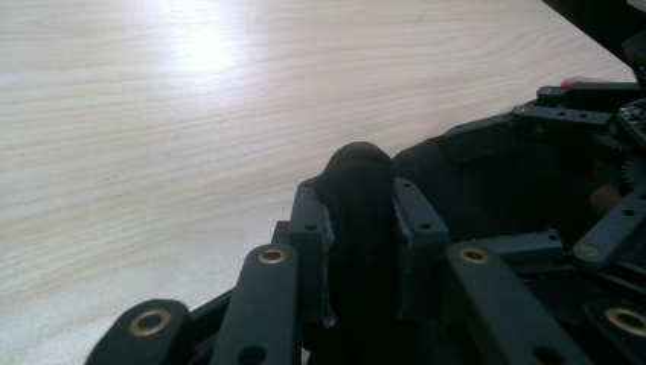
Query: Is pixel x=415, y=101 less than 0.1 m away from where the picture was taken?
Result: No.
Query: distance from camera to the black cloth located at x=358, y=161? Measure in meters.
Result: Approximately 0.096 m.
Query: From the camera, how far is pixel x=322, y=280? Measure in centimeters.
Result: Approximately 8.0 cm.
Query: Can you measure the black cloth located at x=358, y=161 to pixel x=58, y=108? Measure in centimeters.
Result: Approximately 16.2 cm.
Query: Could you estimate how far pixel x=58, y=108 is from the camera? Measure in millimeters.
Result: Approximately 165 mm.
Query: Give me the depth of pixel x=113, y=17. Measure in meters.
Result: Approximately 0.213 m.
